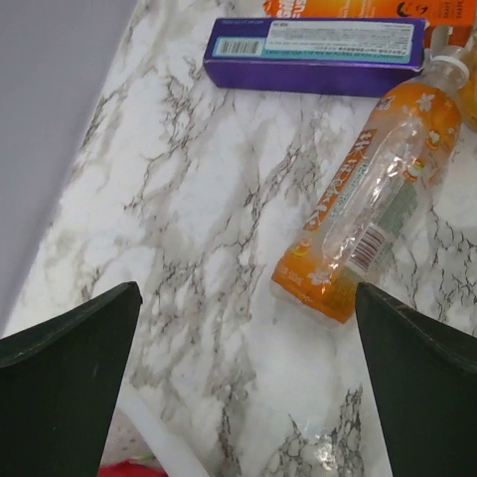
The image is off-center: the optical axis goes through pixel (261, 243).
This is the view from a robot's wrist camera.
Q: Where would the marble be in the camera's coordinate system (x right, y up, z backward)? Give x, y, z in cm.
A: (-6.2, 5.8, -36.4)
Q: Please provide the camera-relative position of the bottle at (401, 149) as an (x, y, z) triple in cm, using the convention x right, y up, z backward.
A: (9.2, 6.2, -25.6)
